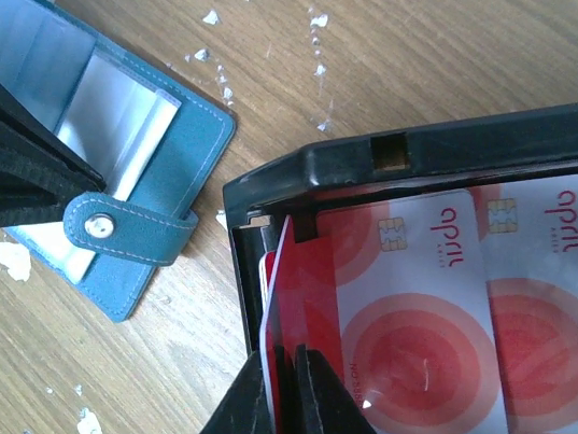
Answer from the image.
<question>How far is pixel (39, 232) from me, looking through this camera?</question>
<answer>Approximately 19 cm.</answer>
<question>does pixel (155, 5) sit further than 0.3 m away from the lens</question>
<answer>No.</answer>
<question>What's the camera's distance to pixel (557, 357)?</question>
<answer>I'd estimate 13 cm.</answer>
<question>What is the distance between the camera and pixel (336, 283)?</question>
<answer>14 cm from the camera.</answer>
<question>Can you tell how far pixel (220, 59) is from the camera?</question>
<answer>Its depth is about 17 cm.</answer>
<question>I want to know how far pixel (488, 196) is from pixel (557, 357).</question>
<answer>approx 6 cm</answer>
